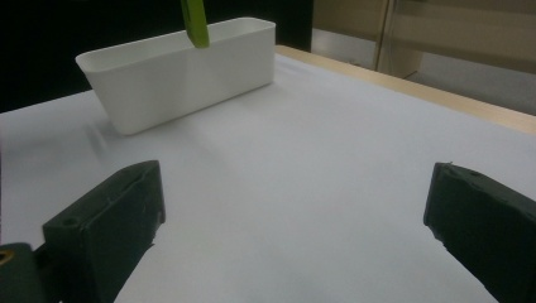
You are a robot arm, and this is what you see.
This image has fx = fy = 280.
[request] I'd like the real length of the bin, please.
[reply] approx. 253 mm
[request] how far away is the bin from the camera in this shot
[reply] approx. 363 mm
